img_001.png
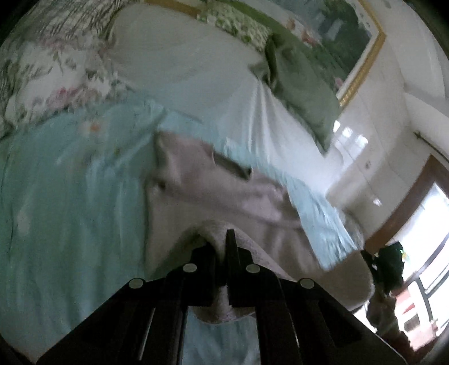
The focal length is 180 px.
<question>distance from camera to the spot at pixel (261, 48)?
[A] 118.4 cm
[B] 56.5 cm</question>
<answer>B</answer>
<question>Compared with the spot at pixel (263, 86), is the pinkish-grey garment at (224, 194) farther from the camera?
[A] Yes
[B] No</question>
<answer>B</answer>
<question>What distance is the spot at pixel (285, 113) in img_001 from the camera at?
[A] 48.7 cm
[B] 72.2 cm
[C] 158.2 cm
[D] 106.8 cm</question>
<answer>B</answer>
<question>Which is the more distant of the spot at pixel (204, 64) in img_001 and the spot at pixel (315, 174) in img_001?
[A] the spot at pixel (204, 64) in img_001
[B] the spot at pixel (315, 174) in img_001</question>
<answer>B</answer>
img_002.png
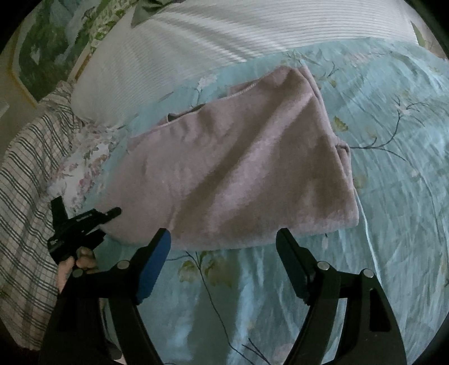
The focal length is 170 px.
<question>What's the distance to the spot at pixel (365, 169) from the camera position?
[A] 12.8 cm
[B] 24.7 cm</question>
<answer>A</answer>
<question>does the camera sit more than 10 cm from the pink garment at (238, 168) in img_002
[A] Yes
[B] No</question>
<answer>A</answer>
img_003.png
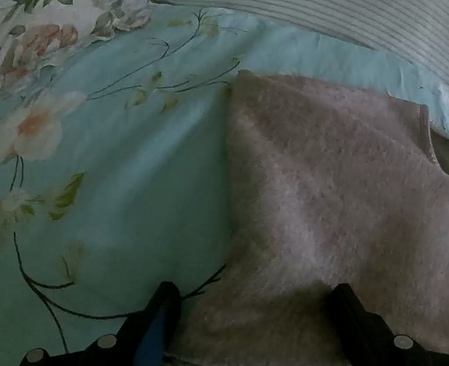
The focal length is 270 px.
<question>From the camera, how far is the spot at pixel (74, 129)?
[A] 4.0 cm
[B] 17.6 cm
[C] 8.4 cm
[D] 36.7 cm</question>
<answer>B</answer>
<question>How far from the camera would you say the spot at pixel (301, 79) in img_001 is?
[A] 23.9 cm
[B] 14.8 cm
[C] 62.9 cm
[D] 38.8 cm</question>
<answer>C</answer>
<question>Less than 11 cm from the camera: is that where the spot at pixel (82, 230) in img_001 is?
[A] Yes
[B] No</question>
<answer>B</answer>
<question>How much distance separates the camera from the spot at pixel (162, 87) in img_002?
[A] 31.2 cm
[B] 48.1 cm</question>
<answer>B</answer>
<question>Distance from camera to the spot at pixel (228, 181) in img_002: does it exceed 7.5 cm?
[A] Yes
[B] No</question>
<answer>A</answer>
